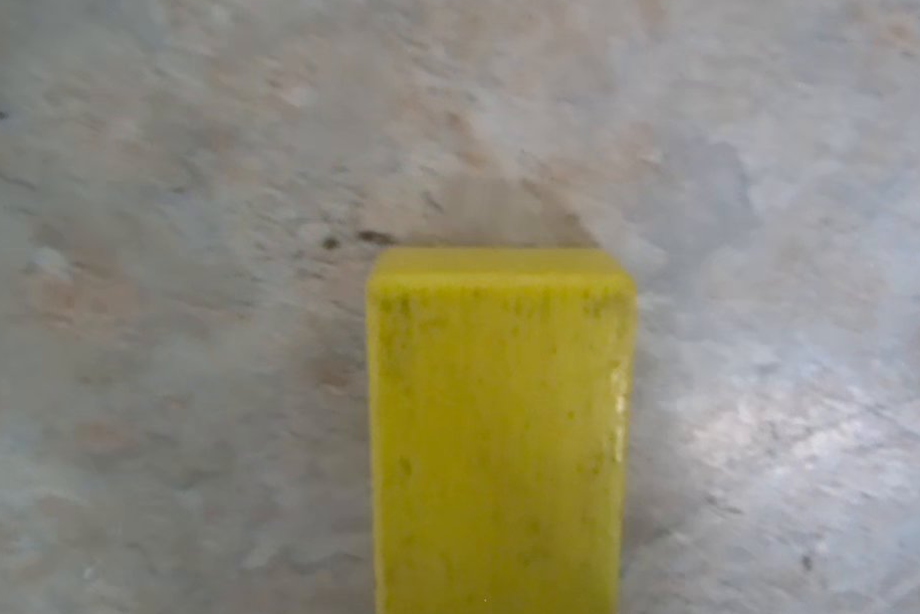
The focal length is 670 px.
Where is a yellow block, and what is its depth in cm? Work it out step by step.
Pixel: (487, 509)
Opposite edges: (376, 546), (619, 546)
Size in the image = 619 - 376 = 243 px
True size ≈ 2.7 cm
Distance = focal length · true size / size in the image = 670 · 2.7 / 243 = 7.4 cm
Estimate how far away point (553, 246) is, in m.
0.08
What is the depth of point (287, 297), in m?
0.08
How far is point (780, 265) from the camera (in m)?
0.08
